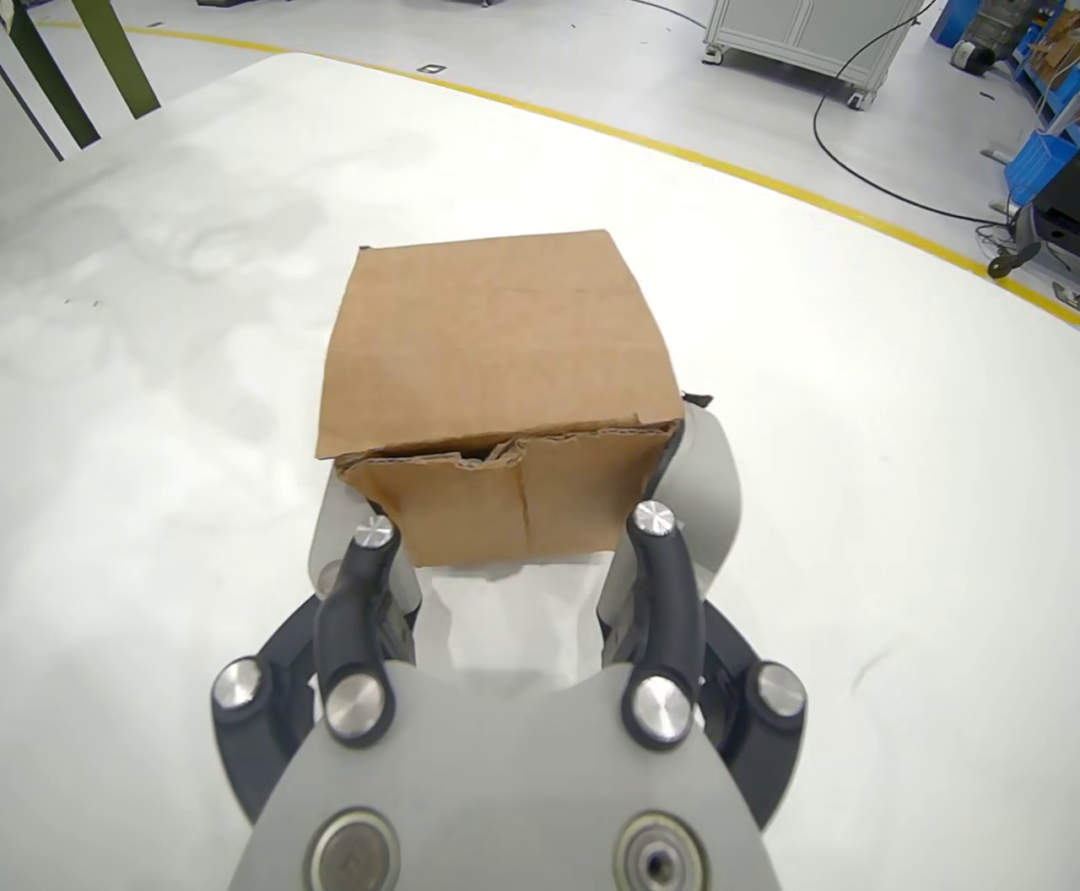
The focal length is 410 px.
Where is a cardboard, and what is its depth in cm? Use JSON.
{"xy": [500, 391], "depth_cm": 9.7}
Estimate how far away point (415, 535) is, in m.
0.119
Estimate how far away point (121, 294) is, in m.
0.239
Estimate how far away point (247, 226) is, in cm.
27.2
